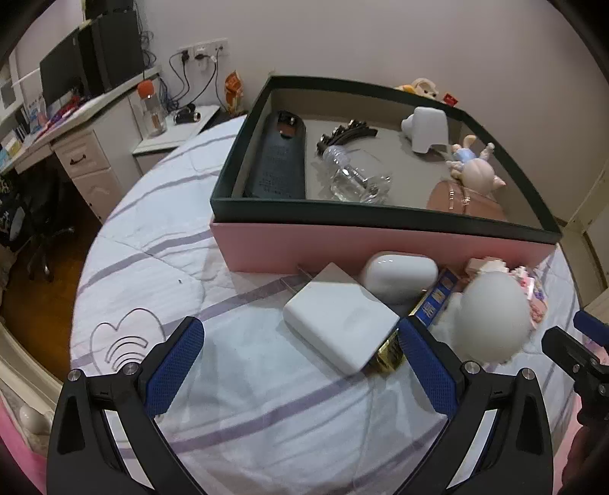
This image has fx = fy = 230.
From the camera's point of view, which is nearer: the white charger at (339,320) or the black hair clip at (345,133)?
The white charger.

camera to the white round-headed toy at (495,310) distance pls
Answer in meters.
0.074 m.

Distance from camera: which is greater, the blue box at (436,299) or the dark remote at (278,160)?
The dark remote.

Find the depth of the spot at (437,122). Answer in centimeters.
20.2 cm.

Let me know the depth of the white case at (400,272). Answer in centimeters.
10.9 cm.

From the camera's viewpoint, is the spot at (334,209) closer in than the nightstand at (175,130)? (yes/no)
Yes.

